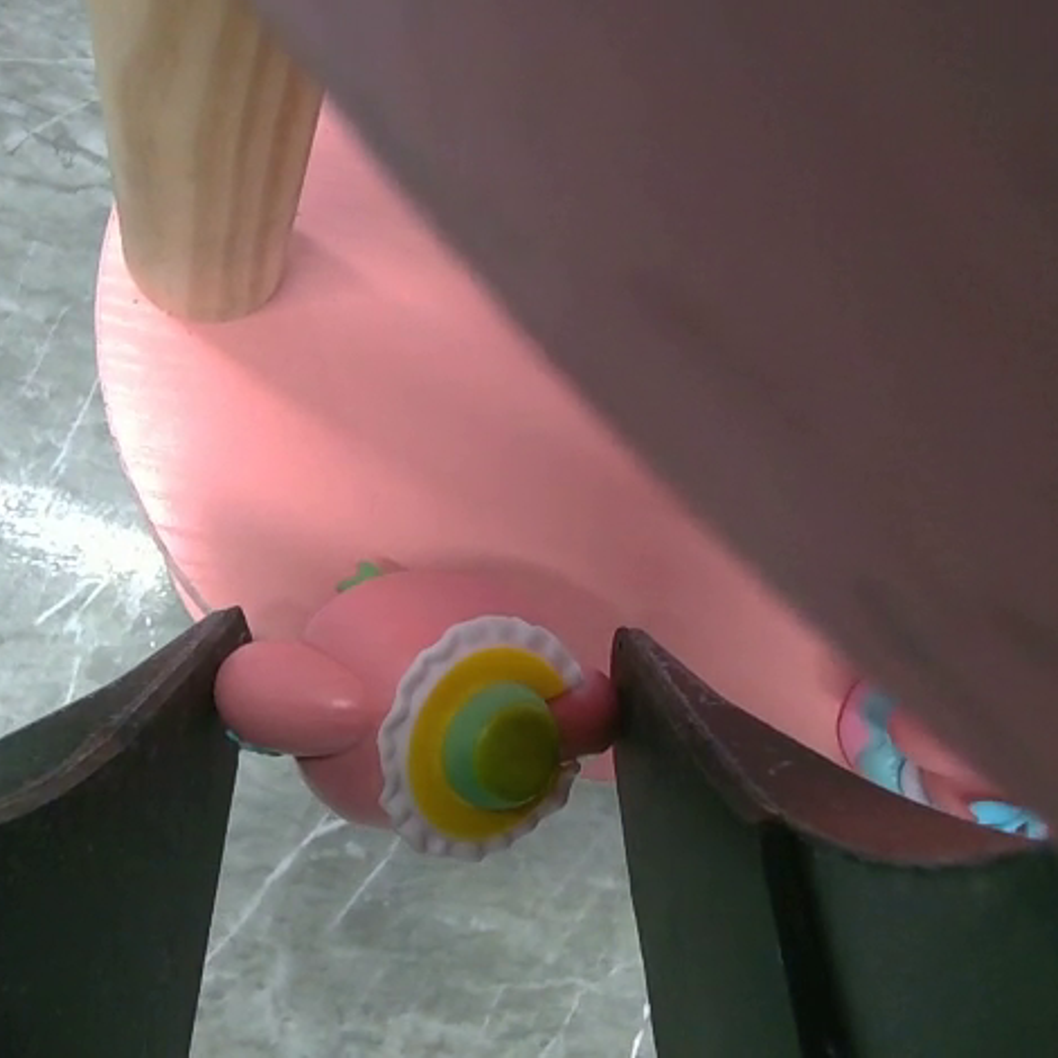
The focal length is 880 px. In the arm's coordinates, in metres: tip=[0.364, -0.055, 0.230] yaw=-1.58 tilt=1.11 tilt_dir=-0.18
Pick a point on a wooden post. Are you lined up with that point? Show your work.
Wooden post: at (210, 111)
Spot straight below the gripper: (434, 628)
Error right in the picture ≈ -0.044 m
Error up in the picture ≈ 0.060 m
Picture right, in the arm's axes = (cos(yaw), sin(yaw)) = (cos(-1.58), sin(-1.58)) = (-0.009, -1.000)
Picture up, in the arm's axes = (-sin(yaw), cos(yaw)) = (1.000, -0.009)
Move = error right × picture right + error up × picture up = -0.044 × (-0.009, -1.000) + 0.060 × (1.000, -0.009) = (0.060, 0.043) m
Target = tip + move = (0.364, -0.055) + (0.060, 0.043) = (0.424, -0.012) m
Length of the move = √(0.060² + 0.043²) = 0.074 m
Lined up (within 0.02 m)? 0.074 ≥ 0.02, so no
